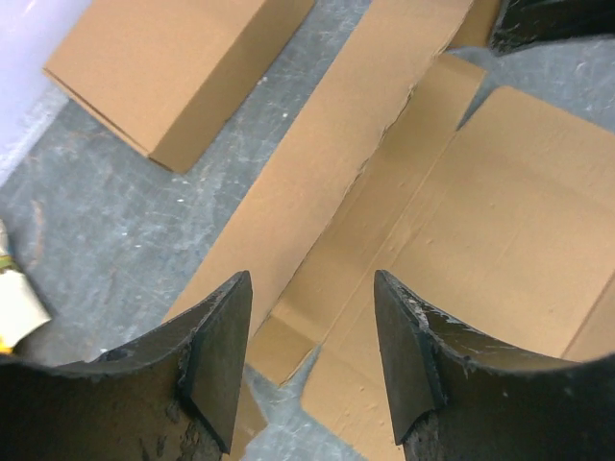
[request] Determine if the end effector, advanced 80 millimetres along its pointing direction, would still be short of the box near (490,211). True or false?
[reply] true
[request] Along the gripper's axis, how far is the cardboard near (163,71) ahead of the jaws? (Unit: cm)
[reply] ~28.7 centimetres
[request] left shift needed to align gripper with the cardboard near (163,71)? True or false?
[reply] true
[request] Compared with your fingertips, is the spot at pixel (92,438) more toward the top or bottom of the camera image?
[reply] bottom
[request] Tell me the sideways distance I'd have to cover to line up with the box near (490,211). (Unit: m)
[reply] 0.171 metres to the right
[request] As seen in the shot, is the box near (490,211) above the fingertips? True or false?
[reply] true
